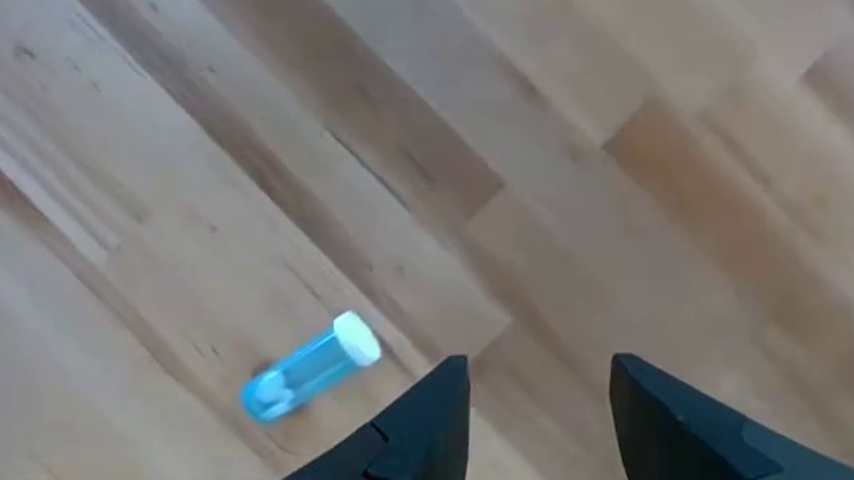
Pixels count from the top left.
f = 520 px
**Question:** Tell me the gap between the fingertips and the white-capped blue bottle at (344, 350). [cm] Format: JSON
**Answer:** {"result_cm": 15.5}

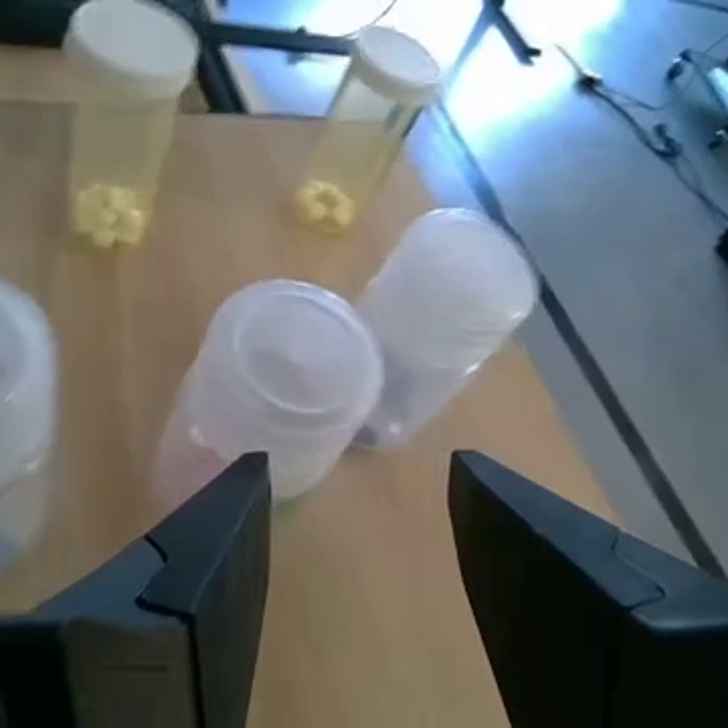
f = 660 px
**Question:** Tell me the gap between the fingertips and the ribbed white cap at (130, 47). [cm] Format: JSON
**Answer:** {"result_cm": 10.4}

